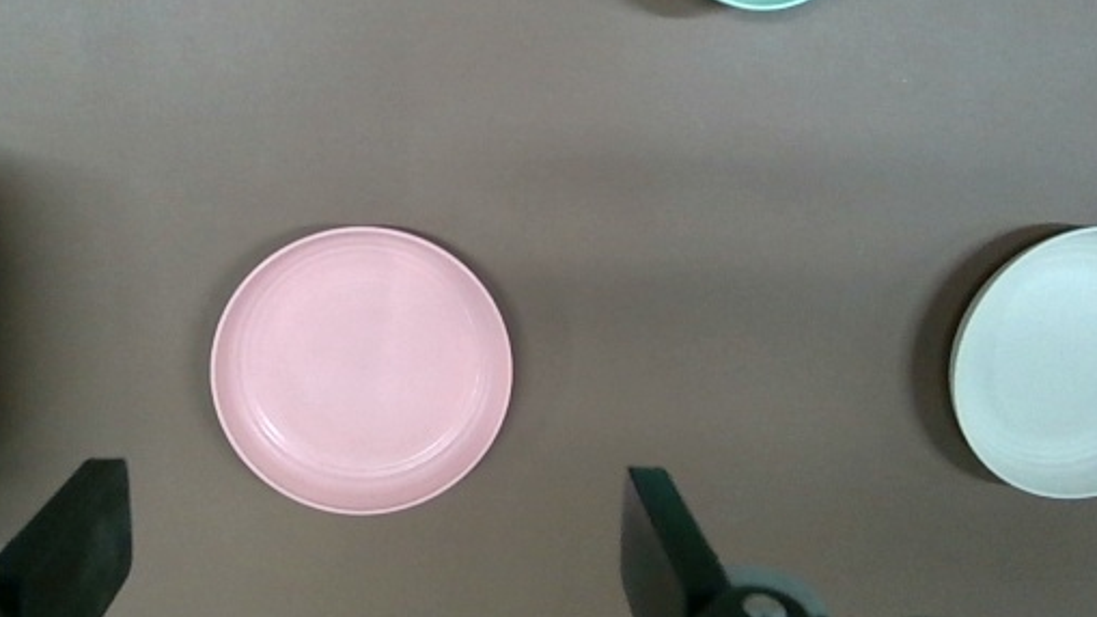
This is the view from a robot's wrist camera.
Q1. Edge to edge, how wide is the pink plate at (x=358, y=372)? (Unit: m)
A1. 0.202

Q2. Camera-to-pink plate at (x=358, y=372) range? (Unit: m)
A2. 0.573

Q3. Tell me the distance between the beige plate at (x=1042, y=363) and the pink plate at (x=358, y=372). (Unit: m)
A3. 0.483

